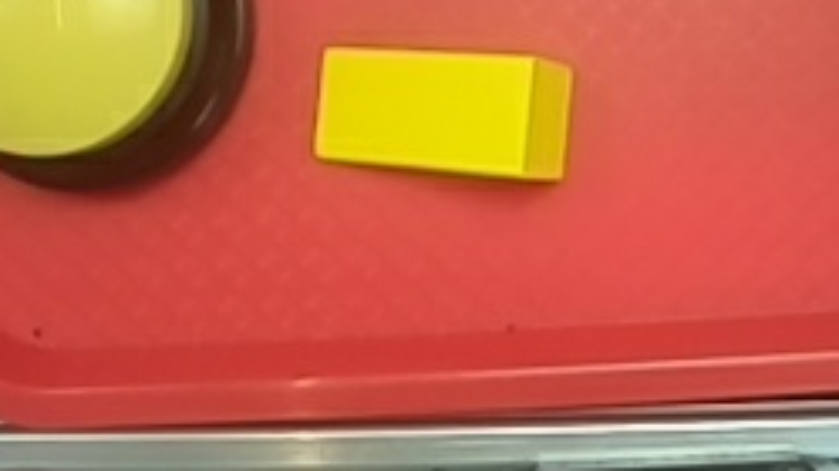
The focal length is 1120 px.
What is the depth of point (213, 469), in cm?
28.7
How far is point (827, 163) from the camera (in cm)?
29.2
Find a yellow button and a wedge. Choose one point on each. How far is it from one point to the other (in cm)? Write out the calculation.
Yellow button: at (55, 15), depth ≈ 26.4 cm
Wedge: at (446, 116), depth ≈ 27.8 cm
Offset across the image ≈ 9.6 cm
Depth offset = 27.8 − 26.4 = 1.4 cm
Total distance = √(offset across the image² + depth offset²) = √(9.6² + 1.4²) = 9.7 cm
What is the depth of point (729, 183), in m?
0.292
